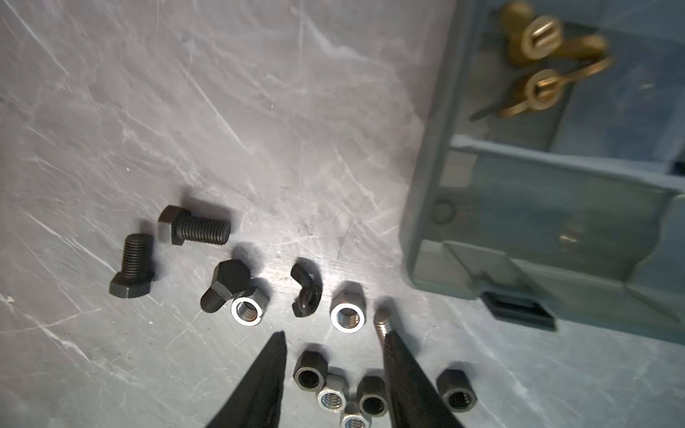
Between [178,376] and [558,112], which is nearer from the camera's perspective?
[558,112]

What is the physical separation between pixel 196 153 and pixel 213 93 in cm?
3.9

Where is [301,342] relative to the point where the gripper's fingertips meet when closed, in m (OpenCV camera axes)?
(-0.028, 0.050, 0.099)

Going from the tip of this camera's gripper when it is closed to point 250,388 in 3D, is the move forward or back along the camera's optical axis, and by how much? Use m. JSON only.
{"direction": "back", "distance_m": 0.029}

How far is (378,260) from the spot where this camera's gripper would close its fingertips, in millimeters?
81

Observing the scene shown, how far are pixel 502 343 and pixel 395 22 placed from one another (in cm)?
21.1

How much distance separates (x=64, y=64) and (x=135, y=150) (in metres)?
0.064

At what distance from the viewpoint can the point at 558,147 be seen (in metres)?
0.135

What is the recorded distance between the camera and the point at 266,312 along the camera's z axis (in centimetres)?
19.0

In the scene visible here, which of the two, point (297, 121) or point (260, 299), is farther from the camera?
point (260, 299)

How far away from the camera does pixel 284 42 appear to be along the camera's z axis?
140mm

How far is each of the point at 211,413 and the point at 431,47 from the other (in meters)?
0.326

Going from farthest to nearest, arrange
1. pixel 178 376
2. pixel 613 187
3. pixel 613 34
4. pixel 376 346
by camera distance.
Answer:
pixel 178 376 > pixel 376 346 > pixel 613 187 > pixel 613 34

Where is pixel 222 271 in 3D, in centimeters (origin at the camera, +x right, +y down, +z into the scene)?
(-7.7, 3.9, 16.3)

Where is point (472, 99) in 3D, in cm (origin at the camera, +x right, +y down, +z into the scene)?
(7.6, -5.7, 13.4)

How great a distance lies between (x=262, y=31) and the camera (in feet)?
0.458

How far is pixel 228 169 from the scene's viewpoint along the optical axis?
0.535ft

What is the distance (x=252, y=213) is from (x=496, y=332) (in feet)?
0.633

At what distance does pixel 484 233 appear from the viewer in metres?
0.154

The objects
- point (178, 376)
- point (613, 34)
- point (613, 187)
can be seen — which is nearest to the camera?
point (613, 34)

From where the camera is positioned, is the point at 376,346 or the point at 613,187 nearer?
the point at 613,187

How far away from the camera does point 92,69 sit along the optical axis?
155 mm

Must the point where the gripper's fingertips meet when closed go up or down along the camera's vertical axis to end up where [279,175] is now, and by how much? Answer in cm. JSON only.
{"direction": "up", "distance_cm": 7.2}

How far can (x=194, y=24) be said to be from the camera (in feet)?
0.466

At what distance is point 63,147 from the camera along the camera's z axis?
0.171m

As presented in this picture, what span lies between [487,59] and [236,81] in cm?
14.4

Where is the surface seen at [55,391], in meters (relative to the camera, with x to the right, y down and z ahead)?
(-0.282, 0.171, 0.241)
